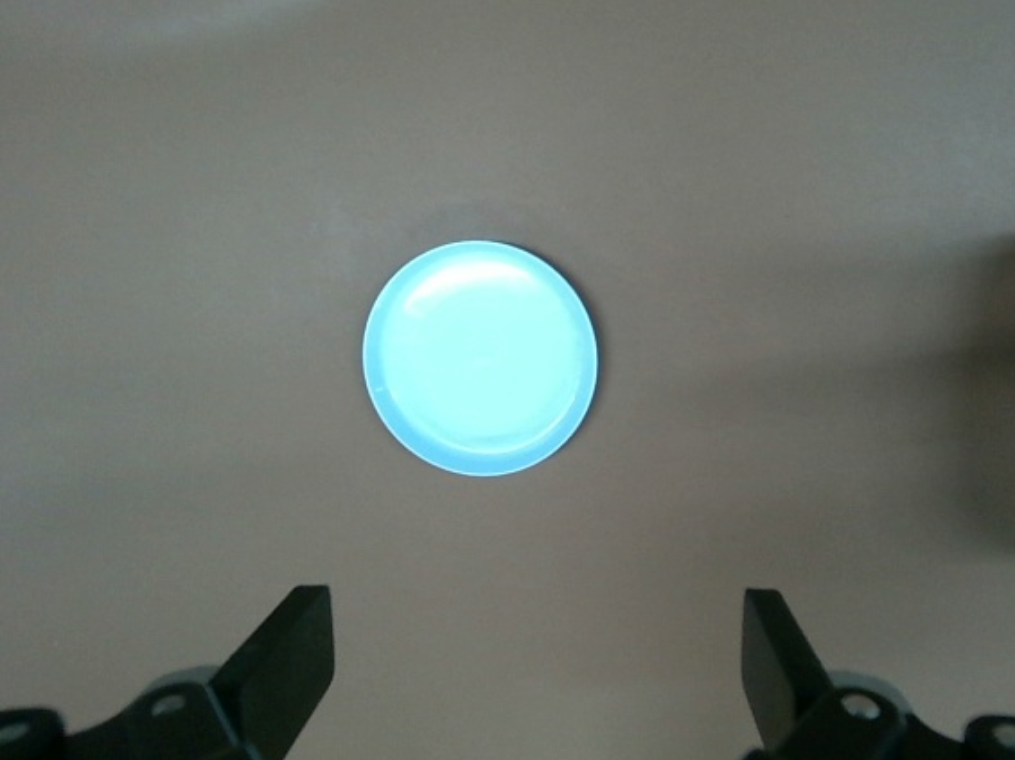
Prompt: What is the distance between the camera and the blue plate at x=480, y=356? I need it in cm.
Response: Approximately 55.8 centimeters

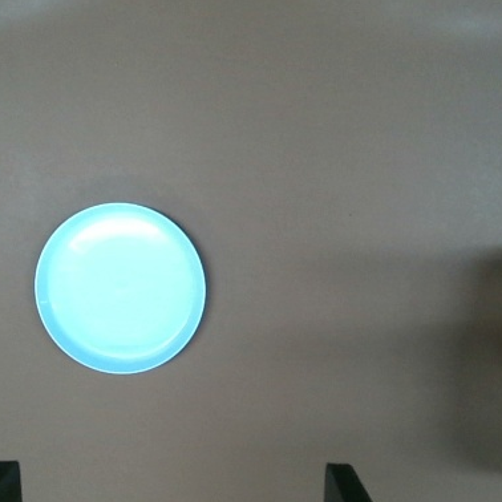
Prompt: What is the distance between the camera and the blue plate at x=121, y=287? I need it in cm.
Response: Approximately 57.0 centimeters

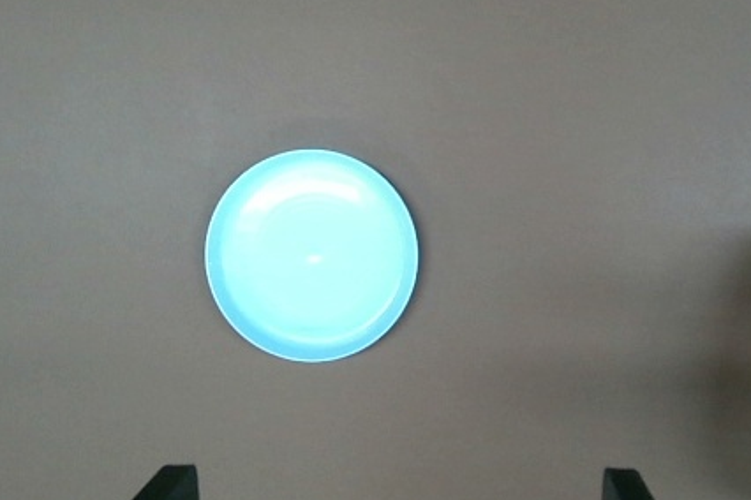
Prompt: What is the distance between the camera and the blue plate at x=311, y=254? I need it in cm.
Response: Approximately 60.9 centimeters

